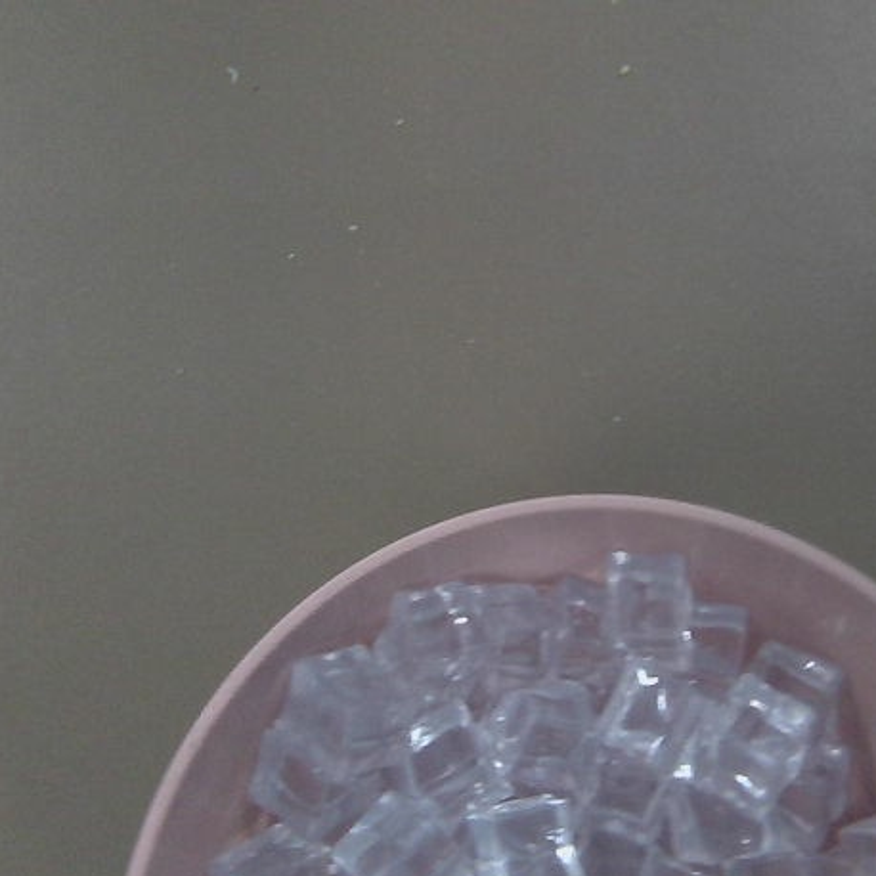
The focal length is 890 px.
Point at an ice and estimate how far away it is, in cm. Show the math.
Pixel: (528, 871)
Endpoints: (477, 866), (574, 846)
Span in pixels = sqrt((574 - 477)^2 + (866 - 846)^2) = 99 px
Actual span: about 2.4 cm
Depth = focal length * actual span / span in pixels = 890 * 2.4 / 99 = 21.6 cm
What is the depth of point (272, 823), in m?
0.214
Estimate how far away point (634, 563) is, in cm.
22.9
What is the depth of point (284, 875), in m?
0.208
